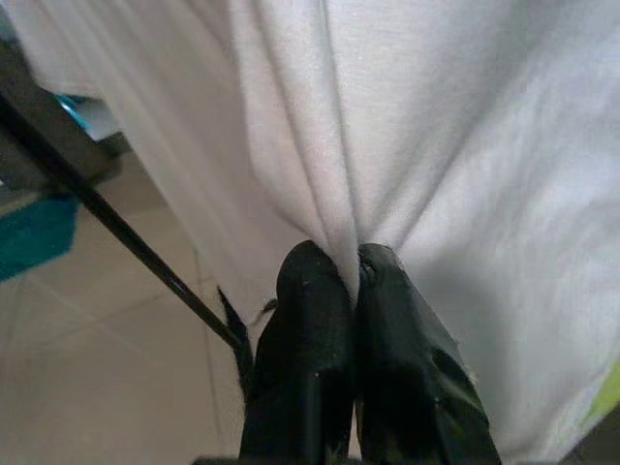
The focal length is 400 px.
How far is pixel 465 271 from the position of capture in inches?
4.71

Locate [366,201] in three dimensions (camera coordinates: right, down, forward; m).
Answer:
(0.013, -0.007, 0.089)

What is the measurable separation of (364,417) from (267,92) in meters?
0.063

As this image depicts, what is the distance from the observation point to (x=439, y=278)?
0.374 feet

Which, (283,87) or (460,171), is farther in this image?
(460,171)

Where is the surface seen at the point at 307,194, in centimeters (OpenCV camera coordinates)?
(-0.1, -0.8, 7.9)

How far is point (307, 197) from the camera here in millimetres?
79

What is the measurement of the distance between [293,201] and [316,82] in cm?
2.4

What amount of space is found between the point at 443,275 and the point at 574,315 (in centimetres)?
6.7

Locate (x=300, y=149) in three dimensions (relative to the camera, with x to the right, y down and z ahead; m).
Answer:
(-0.002, -0.016, 0.075)

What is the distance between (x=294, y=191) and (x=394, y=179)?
0.027 metres

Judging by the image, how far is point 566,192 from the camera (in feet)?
0.453

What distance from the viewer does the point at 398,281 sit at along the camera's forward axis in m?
0.071

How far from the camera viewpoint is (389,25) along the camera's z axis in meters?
0.086

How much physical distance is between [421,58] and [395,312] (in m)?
0.060

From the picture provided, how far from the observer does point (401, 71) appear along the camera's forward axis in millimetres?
89

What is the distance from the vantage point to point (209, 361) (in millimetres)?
842

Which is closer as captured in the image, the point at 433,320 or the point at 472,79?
the point at 433,320

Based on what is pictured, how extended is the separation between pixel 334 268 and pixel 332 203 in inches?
0.49

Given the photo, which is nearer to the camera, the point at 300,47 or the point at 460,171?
the point at 300,47

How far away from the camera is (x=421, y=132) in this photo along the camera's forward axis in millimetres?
95
